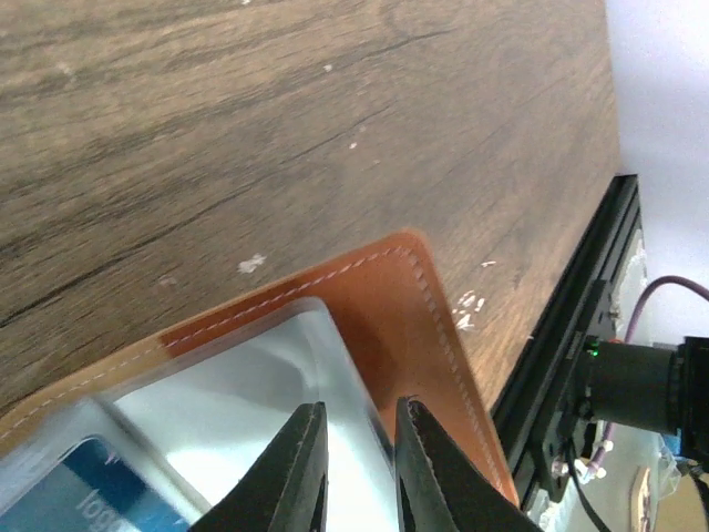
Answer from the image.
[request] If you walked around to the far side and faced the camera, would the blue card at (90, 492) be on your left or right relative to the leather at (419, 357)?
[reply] Right.
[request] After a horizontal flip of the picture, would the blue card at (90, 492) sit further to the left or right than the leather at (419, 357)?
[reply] Right.
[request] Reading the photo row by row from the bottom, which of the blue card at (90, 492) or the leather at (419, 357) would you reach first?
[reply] The blue card.
